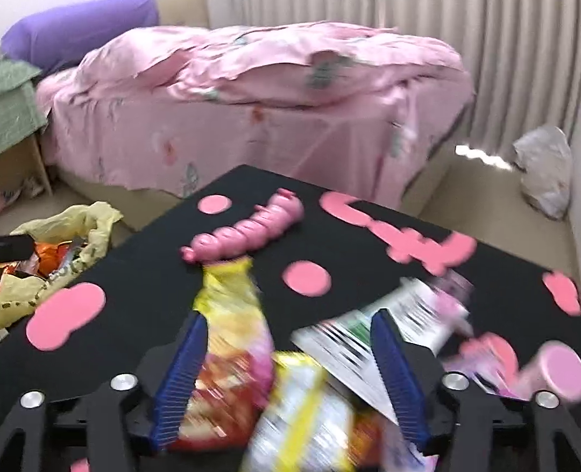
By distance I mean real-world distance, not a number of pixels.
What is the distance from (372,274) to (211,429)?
0.22m

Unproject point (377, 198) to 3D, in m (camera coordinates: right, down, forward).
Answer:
(0.159, -0.069, 0.588)

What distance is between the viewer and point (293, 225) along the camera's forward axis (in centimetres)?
39.1

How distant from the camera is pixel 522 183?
1.44 m

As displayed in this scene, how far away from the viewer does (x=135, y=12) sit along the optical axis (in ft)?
5.61

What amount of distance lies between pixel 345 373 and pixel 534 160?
169.6 centimetres

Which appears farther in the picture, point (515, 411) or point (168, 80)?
point (168, 80)

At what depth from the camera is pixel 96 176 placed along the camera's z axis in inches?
45.72

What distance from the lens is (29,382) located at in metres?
0.19

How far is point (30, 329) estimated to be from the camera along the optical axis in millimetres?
229

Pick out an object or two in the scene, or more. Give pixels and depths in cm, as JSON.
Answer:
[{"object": "white bag", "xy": [546, 174], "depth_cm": 127.3}, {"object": "yellow-white packet", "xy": [293, 443], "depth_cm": 15.8}, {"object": "pink caterpillar toy", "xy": [245, 233], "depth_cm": 33.6}, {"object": "yellow-red packet", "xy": [229, 346], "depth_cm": 23.8}, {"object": "white-green wrapper", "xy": [358, 346], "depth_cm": 18.3}, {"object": "pink cup", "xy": [557, 373], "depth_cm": 16.1}]

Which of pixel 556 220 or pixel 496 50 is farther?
pixel 496 50

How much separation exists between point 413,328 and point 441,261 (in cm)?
17.0

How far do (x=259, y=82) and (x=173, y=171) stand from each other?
0.39 metres

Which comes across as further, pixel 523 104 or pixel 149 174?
pixel 523 104

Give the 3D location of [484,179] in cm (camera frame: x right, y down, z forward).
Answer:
(108.7, -31.3, 162.1)

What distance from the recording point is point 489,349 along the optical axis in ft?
0.84

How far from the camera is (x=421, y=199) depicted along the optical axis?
3.750 feet
